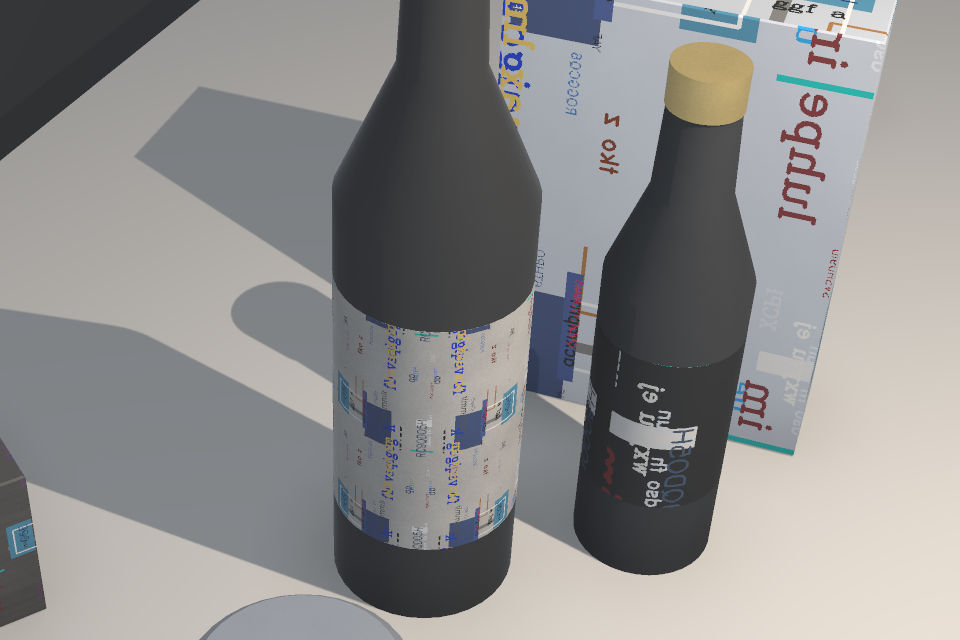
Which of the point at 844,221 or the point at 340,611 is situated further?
the point at 844,221

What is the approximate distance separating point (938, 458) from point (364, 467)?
0.958 feet

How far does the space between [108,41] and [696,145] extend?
2.755ft

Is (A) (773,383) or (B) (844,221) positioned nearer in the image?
(B) (844,221)

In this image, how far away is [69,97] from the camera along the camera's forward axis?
1302 millimetres

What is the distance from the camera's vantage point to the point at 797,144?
2.232 feet

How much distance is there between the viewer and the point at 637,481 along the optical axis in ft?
2.231

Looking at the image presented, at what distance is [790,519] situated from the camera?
2.437 feet

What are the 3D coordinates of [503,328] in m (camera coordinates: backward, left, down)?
(-0.606, -0.009, 0.003)

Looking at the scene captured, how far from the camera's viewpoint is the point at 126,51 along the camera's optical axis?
1363mm

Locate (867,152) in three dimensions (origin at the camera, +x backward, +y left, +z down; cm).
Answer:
(-99.3, -23.1, -10.0)

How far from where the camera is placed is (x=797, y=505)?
0.750m

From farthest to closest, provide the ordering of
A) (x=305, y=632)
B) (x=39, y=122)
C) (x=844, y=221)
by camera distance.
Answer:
1. (x=39, y=122)
2. (x=844, y=221)
3. (x=305, y=632)

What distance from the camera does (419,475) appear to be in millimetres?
637

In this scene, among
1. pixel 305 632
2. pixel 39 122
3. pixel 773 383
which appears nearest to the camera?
pixel 305 632

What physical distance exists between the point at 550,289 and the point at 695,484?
0.126 meters

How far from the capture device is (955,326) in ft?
2.826

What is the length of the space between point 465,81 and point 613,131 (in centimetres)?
15.7

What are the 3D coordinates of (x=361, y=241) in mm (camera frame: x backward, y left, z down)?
(-582, 41, -27)

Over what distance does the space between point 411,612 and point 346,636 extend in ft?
0.503

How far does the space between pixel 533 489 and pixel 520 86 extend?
18.1cm

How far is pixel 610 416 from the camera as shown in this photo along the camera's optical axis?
0.670 m

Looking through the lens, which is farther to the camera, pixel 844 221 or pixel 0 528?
pixel 844 221
